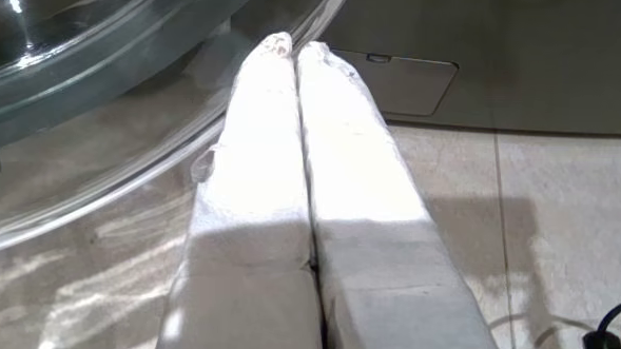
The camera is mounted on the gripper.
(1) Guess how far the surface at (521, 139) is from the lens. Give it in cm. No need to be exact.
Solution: 84
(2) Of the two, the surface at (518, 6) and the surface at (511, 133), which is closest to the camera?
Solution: surface at (518, 6)
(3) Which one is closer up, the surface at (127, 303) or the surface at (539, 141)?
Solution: surface at (127, 303)
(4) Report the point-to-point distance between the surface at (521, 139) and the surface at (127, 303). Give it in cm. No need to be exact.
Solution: 49
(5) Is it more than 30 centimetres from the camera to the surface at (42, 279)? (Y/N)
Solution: Y
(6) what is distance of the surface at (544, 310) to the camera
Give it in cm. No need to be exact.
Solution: 76
